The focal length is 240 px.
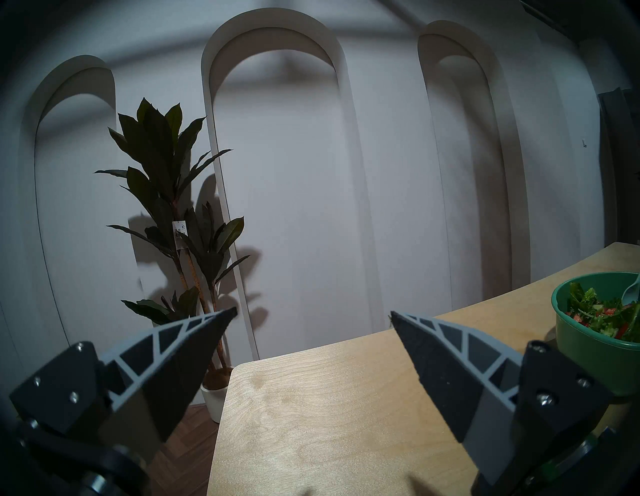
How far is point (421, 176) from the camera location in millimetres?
1416

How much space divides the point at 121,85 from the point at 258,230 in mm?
1114

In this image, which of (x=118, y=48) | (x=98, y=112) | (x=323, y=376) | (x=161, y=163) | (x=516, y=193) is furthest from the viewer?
(x=516, y=193)

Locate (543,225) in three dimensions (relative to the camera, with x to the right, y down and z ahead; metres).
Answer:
(1.777, -0.159, 1.613)

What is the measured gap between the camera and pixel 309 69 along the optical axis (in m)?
1.417

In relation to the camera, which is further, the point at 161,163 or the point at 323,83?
the point at 323,83

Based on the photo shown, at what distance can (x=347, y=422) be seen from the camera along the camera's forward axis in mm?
243

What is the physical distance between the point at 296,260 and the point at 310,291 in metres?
0.224

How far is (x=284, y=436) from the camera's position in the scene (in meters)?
0.236

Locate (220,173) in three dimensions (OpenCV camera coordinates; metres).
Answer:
(-0.525, -0.410, 1.326)

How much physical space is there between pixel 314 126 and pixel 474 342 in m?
1.586

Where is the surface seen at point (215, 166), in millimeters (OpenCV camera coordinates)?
(-516, -418, 1236)

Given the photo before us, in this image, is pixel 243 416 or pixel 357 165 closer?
pixel 243 416

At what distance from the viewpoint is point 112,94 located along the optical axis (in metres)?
1.206

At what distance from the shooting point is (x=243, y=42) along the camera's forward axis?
132.9 centimetres

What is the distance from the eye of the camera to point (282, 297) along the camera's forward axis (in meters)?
1.534

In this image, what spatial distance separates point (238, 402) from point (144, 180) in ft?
3.171

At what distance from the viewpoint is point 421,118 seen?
4.532 ft

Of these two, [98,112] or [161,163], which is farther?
[98,112]

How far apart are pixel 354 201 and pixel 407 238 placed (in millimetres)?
401

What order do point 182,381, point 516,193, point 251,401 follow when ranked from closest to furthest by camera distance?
1. point 182,381
2. point 251,401
3. point 516,193

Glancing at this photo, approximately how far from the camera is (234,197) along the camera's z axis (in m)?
1.425

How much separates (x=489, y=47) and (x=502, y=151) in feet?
2.673
